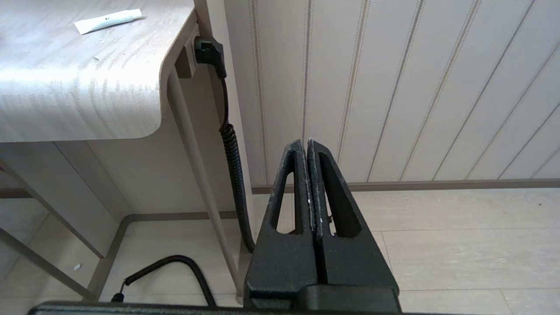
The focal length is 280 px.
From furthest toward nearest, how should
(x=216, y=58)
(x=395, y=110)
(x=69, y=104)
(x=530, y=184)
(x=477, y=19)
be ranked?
(x=530, y=184) → (x=395, y=110) → (x=477, y=19) → (x=216, y=58) → (x=69, y=104)

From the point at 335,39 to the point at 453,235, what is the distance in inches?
32.36

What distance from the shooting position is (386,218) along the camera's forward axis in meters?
1.08

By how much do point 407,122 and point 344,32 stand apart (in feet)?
1.27

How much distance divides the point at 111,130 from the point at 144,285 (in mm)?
846

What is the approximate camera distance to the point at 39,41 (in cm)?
31.1

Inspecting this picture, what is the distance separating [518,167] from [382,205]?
53.8 centimetres

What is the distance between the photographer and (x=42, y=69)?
0.28 metres

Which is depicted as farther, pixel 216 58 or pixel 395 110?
pixel 395 110

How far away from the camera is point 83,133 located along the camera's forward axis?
30.2 cm

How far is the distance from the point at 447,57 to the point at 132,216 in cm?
120.4

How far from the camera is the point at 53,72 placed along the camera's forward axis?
28.0 cm

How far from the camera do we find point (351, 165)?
1.06m

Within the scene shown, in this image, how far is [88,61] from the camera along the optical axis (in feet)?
0.95

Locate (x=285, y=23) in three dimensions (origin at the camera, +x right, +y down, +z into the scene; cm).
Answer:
(1.1, -32.0, 66.0)

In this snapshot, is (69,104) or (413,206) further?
(413,206)

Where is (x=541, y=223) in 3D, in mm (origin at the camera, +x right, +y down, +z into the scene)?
(955, 239, 1014)

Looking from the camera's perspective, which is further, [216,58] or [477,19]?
[477,19]

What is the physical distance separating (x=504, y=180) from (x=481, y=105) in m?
0.47

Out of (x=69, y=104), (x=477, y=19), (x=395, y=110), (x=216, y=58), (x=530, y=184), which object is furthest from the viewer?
(x=530, y=184)

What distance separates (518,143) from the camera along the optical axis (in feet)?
3.18

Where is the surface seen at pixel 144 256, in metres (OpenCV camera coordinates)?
(-0.498, 0.357, 1.013)

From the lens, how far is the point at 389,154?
102.0 cm
